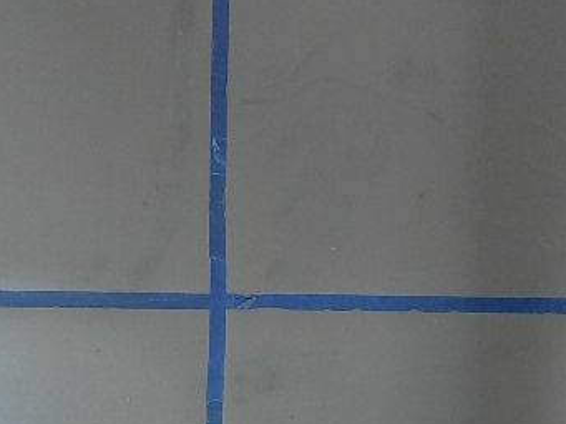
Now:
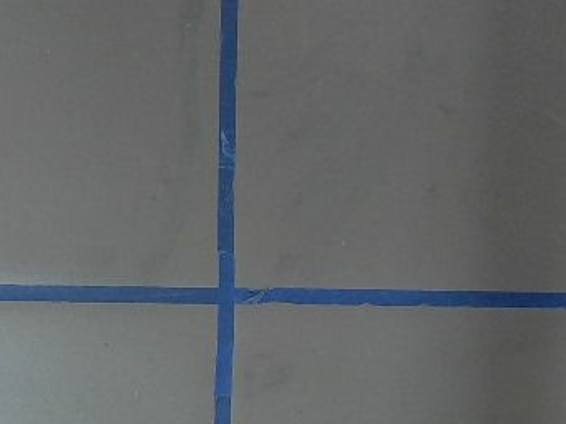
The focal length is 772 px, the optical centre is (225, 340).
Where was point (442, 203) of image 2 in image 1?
[432, 209]
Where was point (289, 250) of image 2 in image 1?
[280, 256]
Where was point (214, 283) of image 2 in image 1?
[206, 289]
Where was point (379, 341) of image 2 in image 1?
[370, 347]
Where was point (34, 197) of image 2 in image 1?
[25, 203]
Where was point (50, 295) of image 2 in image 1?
[42, 301]
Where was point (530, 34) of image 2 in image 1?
[518, 42]
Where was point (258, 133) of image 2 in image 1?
[249, 140]
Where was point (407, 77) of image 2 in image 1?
[397, 84]
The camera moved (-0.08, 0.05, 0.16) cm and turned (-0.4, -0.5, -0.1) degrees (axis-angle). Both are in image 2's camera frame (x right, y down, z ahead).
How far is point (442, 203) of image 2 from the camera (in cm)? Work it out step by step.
Match in image 1: (432, 209)
Lens distortion: small
With the camera's turn undone = (432, 209) rotated by (0.4, 0.5, 0.1) degrees = (440, 203)
Shift in x = 440 - 442 = -2 px, too small to triangulate
Depth by eye ≈ 47.2 cm
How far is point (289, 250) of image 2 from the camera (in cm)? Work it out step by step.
Match in image 1: (280, 256)
Lens distortion: small
With the camera's turn undone = (280, 256) rotated by (0.4, 0.5, 0.1) degrees = (287, 251)
Shift in x = 287 - 289 = -2 px, too small to triangulate
Depth by eye ≈ 47.1 cm
